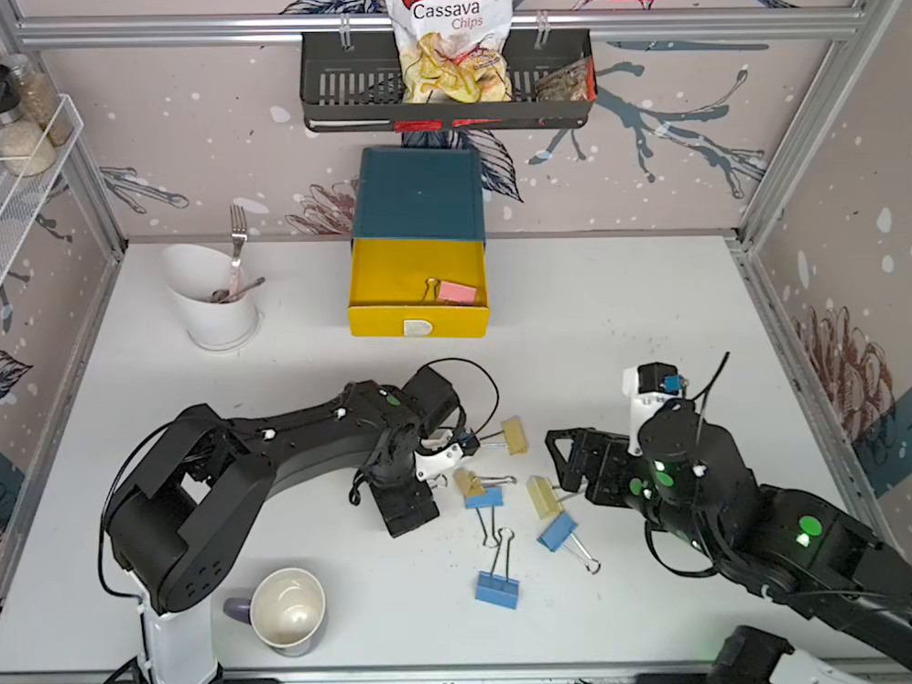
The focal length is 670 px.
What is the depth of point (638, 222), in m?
1.258
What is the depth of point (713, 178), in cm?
120.5
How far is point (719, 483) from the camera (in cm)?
52.0
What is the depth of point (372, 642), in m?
0.804
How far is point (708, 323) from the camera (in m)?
1.105
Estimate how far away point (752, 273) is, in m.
1.217
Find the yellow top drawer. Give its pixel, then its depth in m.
(395, 284), 0.949 m
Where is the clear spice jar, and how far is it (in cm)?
(38, 94), 86.2 cm
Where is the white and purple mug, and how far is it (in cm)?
(285, 609), 81.5 cm
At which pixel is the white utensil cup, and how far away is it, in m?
(191, 273), 1.033 m
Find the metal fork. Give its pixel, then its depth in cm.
(238, 218), 104.3 cm
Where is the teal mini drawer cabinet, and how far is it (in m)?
(402, 191), 0.987 m
